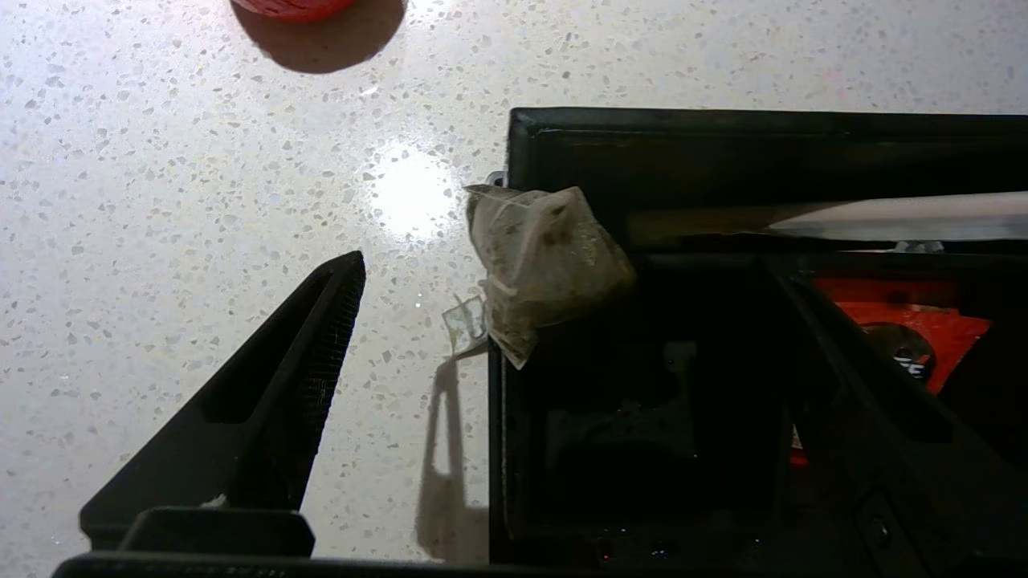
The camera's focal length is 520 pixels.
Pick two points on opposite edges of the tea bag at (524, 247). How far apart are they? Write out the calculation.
Actual size ~ 3.9 cm
Opposite edges: (480, 184), (573, 318)
Size in pixels = sqrt((573 - 480)**2 + (318 - 184)**2) = 163 px
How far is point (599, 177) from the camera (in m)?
0.16
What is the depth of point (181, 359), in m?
0.20
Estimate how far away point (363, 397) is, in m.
0.20
